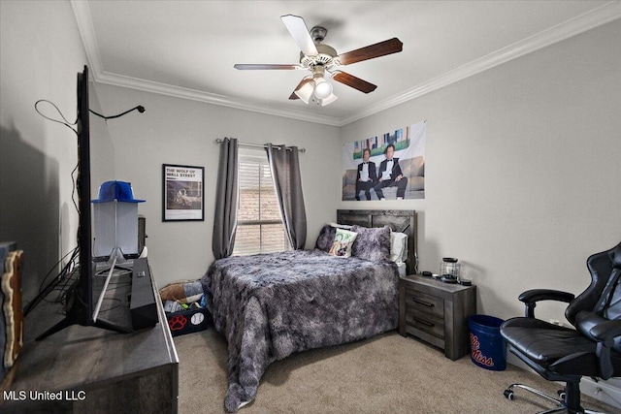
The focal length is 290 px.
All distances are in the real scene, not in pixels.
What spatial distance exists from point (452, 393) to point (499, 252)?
1285 mm

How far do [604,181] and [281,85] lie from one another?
297 centimetres

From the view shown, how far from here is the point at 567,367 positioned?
1555 mm

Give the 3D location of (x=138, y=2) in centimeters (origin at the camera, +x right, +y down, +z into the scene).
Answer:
(-117, -139, 198)

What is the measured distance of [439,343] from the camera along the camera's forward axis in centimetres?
273

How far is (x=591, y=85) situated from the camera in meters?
2.15

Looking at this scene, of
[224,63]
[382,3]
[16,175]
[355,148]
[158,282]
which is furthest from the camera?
[355,148]

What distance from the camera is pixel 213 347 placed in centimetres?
279

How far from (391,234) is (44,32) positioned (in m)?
3.26

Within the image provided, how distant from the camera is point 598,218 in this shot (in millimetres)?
2098

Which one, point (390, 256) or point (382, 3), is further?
point (390, 256)

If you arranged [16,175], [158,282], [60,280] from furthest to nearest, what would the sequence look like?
[158,282], [60,280], [16,175]

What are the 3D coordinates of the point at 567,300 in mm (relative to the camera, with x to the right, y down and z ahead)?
(1769, 642, 2006)

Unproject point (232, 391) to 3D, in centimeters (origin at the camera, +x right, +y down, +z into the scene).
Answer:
(-55, 129, 203)

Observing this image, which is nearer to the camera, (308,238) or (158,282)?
(158,282)

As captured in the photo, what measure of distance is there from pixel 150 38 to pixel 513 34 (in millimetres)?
2949

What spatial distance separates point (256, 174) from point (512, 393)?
344cm

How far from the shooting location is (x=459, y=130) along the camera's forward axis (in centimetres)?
300

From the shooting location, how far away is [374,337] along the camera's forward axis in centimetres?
303

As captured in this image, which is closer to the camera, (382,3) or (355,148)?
(382,3)

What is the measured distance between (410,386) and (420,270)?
4.79ft

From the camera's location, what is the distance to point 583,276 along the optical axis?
2156 mm

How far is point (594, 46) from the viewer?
7.02 feet
